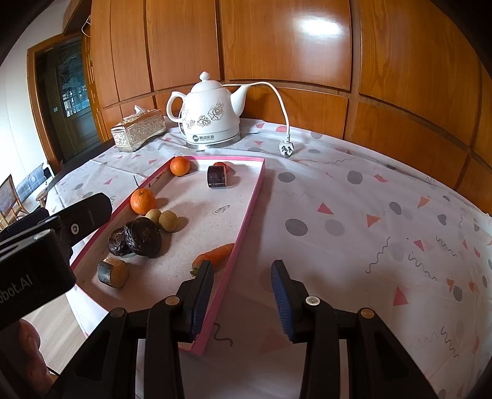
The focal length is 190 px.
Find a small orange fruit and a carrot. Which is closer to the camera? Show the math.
Small orange fruit: at (180, 165), depth ≈ 32.5 cm
Carrot: at (219, 254), depth ≈ 19.1 cm
Comparison: 19.1 < 32.5
Closer: carrot
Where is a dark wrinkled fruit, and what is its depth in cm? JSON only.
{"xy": [142, 234], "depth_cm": 18.9}
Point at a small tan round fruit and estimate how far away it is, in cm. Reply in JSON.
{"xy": [168, 219], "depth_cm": 22.3}
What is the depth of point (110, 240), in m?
0.19
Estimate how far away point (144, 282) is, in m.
0.18
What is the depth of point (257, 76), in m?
0.42
